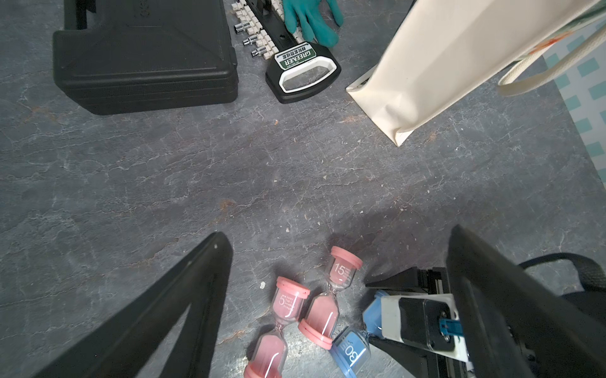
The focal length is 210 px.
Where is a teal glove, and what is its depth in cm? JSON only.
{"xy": [314, 28], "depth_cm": 36.7}
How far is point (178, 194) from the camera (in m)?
0.292
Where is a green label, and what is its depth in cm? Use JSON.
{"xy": [301, 53], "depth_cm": 35.1}
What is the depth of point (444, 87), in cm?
26.0
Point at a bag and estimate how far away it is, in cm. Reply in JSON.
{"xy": [457, 41], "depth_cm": 22.4}
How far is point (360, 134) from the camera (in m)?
0.373
